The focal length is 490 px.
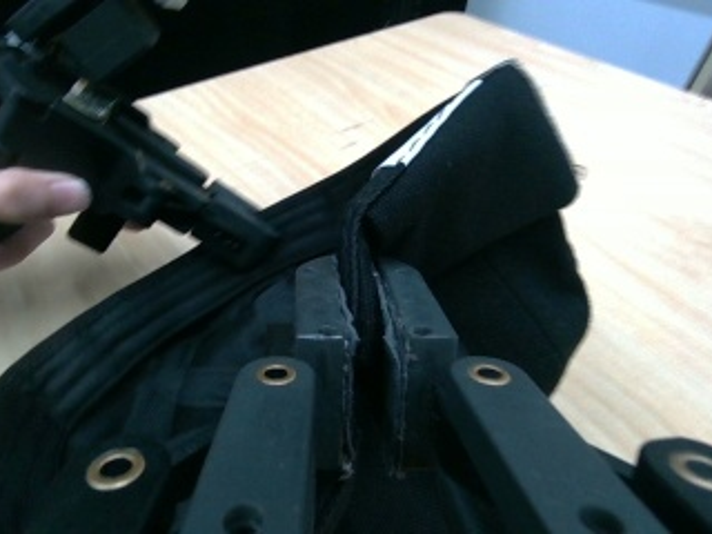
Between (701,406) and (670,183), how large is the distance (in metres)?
0.18

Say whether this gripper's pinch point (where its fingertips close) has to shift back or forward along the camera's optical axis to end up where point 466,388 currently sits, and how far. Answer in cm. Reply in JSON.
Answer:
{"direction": "back", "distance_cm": 4.6}

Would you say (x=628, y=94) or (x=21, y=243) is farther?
(x=628, y=94)

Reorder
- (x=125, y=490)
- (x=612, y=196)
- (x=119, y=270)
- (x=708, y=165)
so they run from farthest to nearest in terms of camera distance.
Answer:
1. (x=708, y=165)
2. (x=612, y=196)
3. (x=119, y=270)
4. (x=125, y=490)

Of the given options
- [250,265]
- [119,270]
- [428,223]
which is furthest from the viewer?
[119,270]

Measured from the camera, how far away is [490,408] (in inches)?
2.48

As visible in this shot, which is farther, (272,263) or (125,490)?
(272,263)

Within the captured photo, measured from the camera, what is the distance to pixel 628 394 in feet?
0.75

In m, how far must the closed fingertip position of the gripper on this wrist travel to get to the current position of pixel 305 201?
0.13

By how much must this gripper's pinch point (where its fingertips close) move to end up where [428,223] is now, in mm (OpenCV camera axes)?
(18, -16, 1)

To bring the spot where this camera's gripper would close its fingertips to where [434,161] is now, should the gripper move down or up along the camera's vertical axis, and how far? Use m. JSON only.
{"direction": "up", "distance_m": 0.029}

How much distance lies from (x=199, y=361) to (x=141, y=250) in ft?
0.35

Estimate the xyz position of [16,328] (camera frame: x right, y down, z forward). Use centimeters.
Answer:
(-17.3, 3.1, 23.1)

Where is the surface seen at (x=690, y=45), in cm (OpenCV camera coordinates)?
(80.0, -53.3, 123.6)

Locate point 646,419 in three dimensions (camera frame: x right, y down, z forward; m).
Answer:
(0.124, 0.066, 0.220)

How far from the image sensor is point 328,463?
0.08 meters

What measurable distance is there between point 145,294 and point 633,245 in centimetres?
27.6

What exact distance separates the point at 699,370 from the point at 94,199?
0.28 meters

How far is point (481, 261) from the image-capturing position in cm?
13.4

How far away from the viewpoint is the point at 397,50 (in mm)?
512

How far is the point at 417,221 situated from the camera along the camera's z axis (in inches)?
4.33

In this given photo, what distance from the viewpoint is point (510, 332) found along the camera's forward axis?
0.14 m

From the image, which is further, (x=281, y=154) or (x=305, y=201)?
(x=281, y=154)

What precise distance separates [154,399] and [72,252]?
0.13 metres

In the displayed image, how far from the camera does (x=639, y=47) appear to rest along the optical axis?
131.0 cm

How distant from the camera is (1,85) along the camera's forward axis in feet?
0.51

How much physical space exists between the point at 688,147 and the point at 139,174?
0.40 metres
